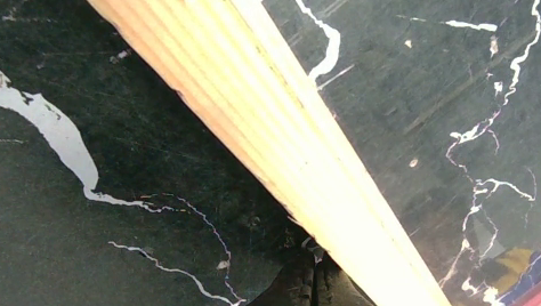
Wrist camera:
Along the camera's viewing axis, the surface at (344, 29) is 4.2 inches out.
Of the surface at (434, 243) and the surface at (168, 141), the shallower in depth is the surface at (168, 141).
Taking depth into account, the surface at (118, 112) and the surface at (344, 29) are 1.9 inches apart.
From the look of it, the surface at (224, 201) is 4.8 inches from the camera.
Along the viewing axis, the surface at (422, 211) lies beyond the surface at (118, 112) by 2.3 inches.
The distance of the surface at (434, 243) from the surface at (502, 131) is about 1.9 inches.
